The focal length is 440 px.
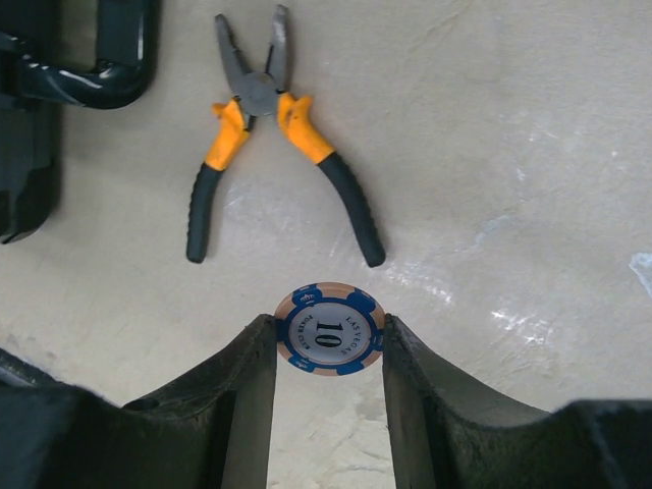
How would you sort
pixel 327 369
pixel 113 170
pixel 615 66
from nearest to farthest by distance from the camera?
pixel 327 369 < pixel 615 66 < pixel 113 170

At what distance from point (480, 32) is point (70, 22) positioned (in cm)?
21.7

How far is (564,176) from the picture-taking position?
0.20 m

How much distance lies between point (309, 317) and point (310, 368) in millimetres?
23

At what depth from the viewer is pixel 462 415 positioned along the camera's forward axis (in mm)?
63

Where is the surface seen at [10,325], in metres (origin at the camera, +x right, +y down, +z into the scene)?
(-0.235, 0.061, 0.332)

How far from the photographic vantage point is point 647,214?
0.631 ft

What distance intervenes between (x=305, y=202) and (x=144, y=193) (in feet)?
0.33

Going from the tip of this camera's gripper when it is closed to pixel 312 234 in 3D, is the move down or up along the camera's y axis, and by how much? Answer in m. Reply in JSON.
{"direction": "up", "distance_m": 0.033}

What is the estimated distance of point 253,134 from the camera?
235 millimetres

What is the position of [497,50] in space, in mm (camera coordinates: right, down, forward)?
(75, -85, 192)

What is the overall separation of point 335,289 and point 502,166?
11.4 centimetres

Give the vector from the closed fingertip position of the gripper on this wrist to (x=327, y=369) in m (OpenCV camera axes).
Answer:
(-0.001, 0.016, 0.007)

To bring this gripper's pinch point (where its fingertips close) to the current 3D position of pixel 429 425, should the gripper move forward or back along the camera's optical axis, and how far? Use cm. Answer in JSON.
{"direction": "back", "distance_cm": 7.7}

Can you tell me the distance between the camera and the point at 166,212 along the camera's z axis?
0.26 meters

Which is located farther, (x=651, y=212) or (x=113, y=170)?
(x=113, y=170)

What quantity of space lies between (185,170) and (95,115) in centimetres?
6.4

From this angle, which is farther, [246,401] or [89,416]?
[246,401]

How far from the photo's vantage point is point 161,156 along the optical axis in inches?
10.03

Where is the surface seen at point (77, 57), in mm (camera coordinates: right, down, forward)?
(-139, -105, 251)

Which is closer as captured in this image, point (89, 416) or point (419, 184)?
point (89, 416)

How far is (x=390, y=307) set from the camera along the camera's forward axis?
0.24 m

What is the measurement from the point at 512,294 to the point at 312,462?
170mm

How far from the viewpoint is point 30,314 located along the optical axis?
1.059ft

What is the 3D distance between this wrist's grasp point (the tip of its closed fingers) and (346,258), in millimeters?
95

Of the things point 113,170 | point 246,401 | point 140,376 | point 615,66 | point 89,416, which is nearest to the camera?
point 89,416

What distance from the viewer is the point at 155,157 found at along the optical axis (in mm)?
256
